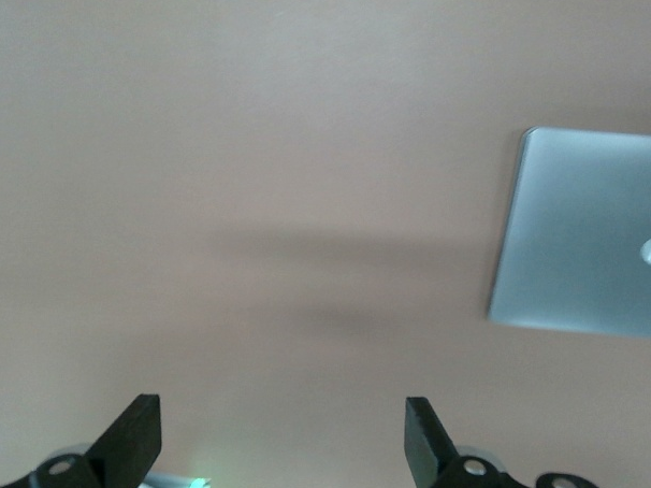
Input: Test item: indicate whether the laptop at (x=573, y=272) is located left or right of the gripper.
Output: Right, as far as I can tell.
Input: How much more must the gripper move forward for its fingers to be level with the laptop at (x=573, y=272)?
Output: The laptop at (x=573, y=272): 27.6 cm.
